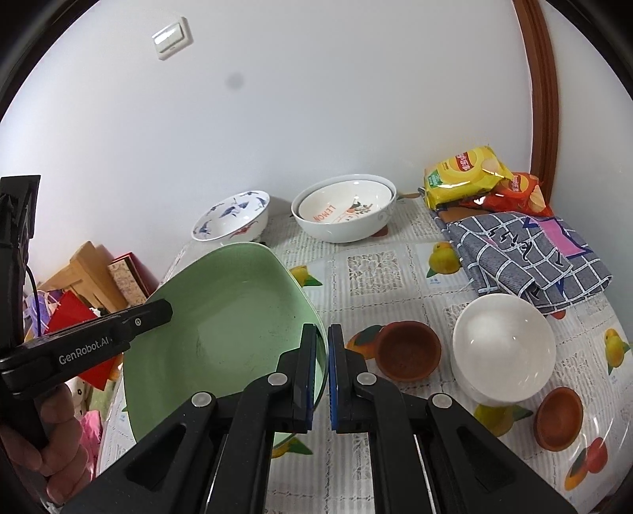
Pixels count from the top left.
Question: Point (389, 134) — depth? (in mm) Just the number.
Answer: 446

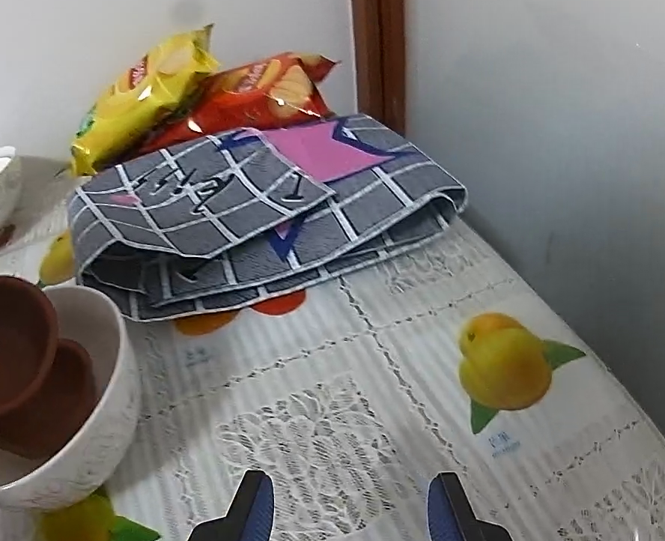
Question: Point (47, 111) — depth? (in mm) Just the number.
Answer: 474

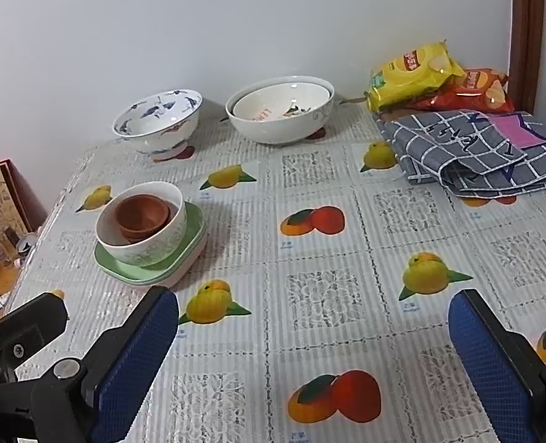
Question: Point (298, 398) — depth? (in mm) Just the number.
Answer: 327

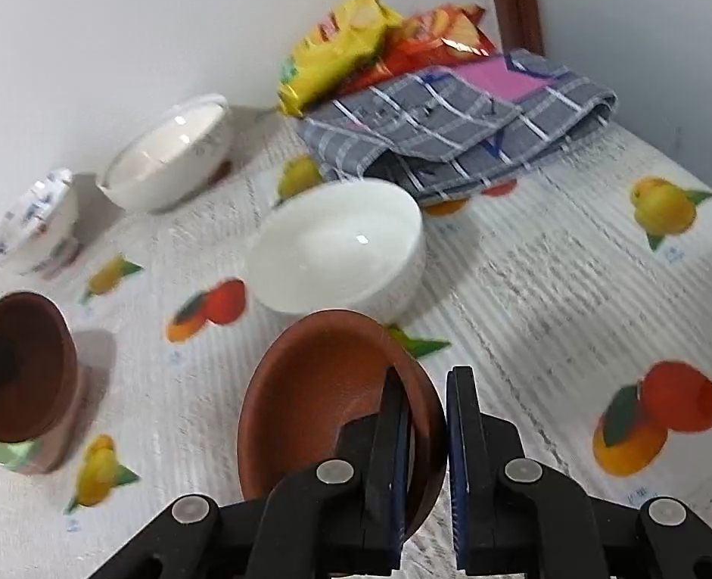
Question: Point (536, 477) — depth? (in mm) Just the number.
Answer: 71

